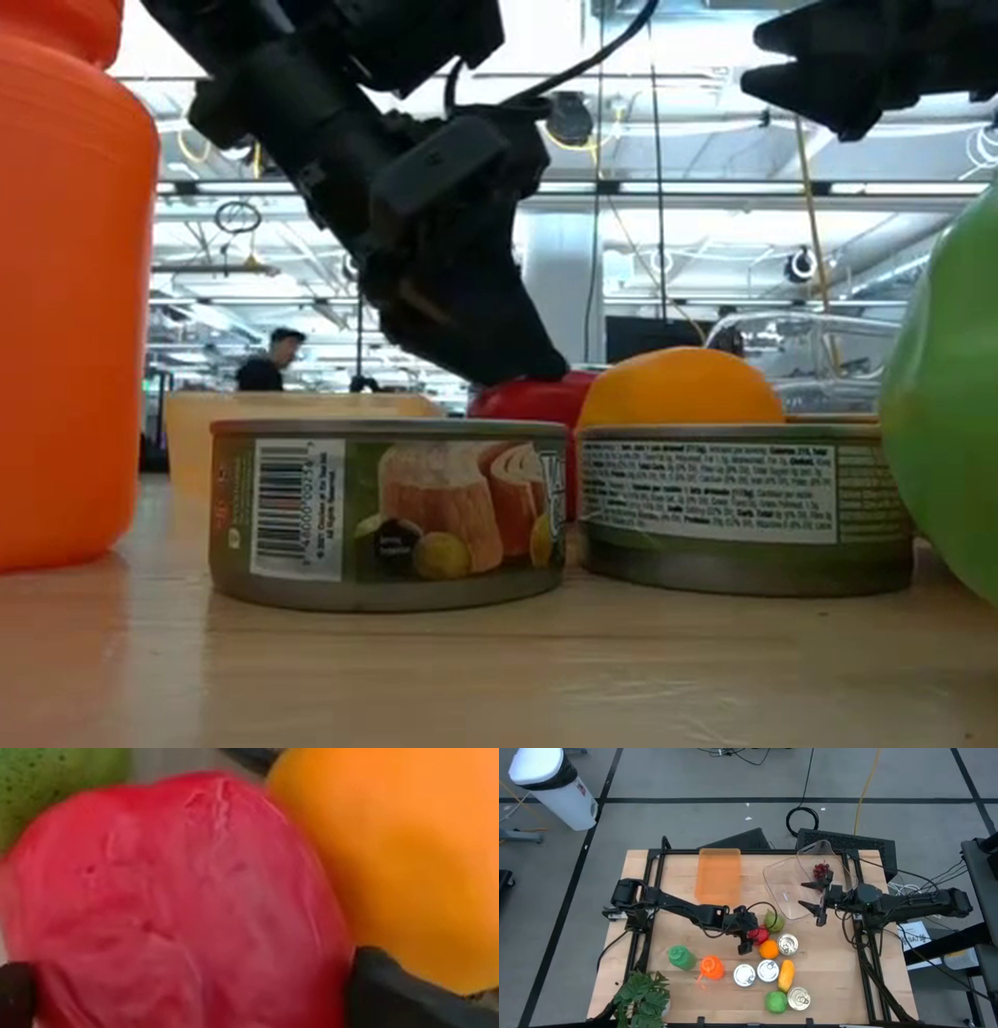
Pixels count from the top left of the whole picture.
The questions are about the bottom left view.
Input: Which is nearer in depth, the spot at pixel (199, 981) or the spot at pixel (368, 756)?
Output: spot at pixel (199, 981)
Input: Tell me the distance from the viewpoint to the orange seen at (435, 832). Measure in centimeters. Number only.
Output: 11.5
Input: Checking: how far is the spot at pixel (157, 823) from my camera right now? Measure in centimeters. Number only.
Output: 10.3
